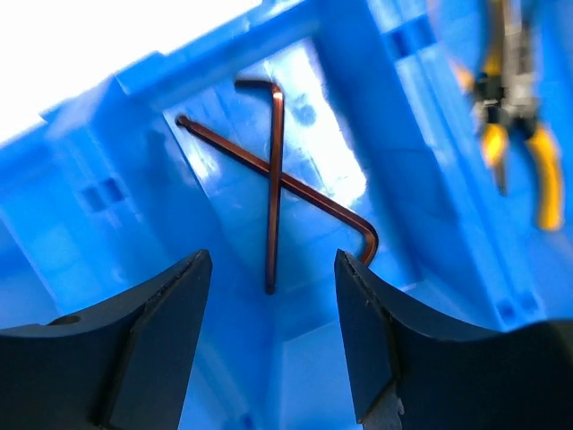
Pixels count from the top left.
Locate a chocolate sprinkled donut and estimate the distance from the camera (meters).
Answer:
no chocolate sprinkled donut in view
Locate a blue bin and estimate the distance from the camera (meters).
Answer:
(81, 170), 0.16 m
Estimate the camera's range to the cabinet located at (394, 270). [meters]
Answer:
cabinet not visible
